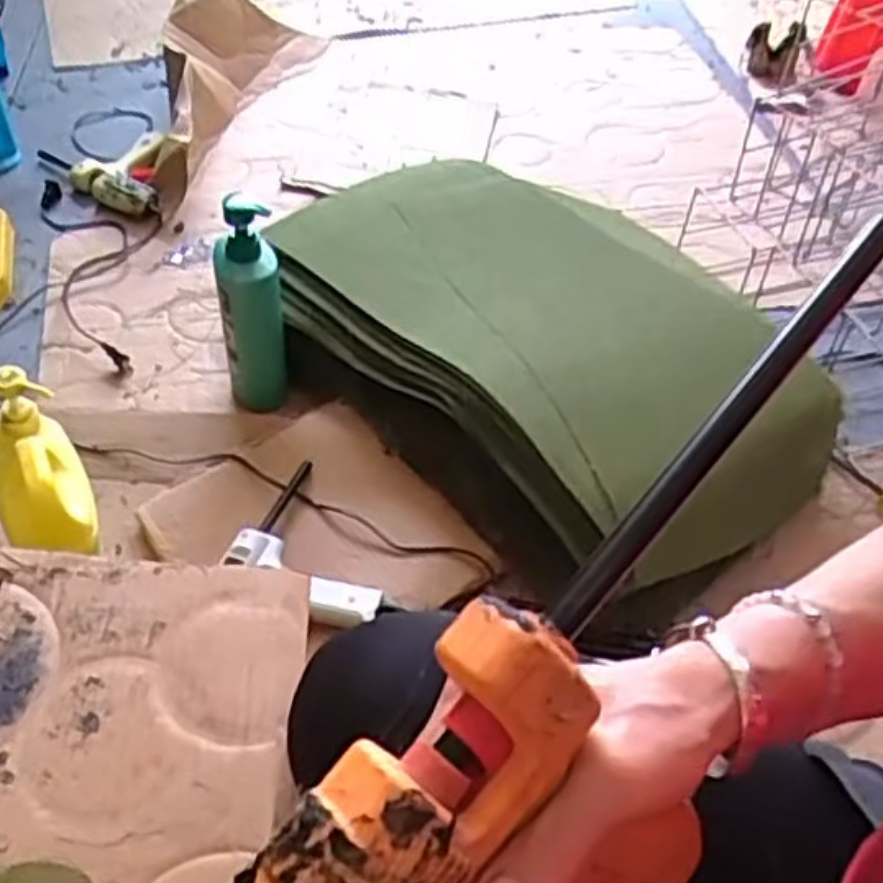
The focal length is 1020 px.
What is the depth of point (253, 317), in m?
1.058
